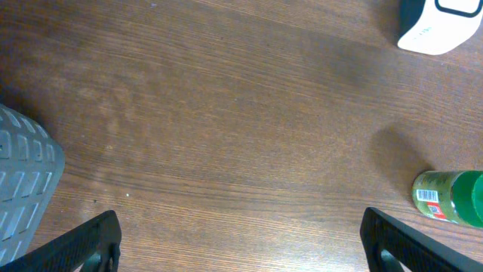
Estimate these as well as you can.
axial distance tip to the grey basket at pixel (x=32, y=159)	0.11 metres
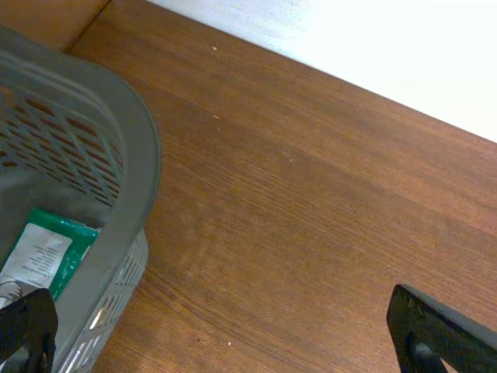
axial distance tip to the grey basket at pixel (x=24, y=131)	0.22 metres
